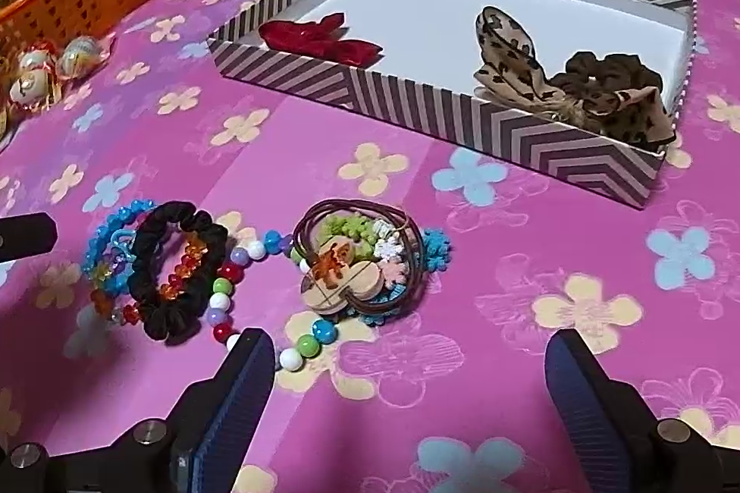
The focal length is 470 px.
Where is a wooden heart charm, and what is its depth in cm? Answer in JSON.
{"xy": [332, 274], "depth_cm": 19.0}
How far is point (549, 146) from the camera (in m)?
0.215
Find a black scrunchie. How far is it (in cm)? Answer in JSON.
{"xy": [168, 322], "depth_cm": 18.8}
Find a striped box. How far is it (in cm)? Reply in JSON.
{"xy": [594, 161], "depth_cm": 20.7}
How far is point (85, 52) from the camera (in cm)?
39.8
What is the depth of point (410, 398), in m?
0.169
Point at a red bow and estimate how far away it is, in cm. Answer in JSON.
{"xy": [311, 39], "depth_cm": 31.8}
